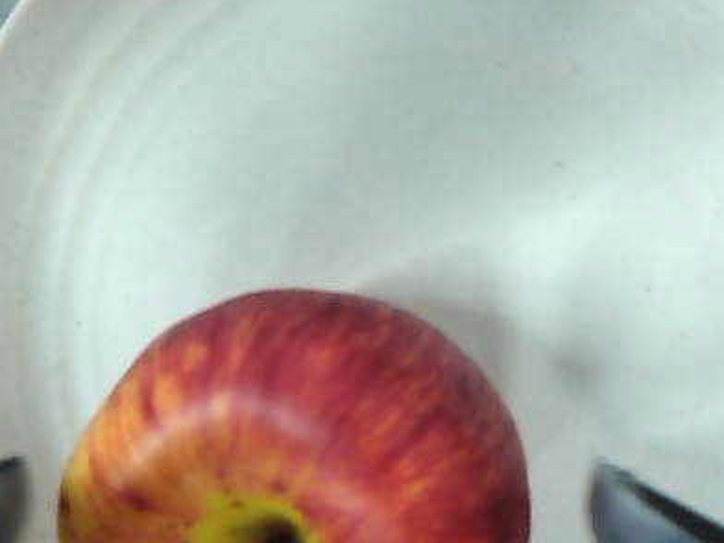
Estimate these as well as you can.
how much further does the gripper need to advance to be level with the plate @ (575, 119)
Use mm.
52
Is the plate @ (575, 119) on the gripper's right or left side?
right
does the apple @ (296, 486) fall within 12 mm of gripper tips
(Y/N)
N
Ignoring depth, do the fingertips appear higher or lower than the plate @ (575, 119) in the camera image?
lower
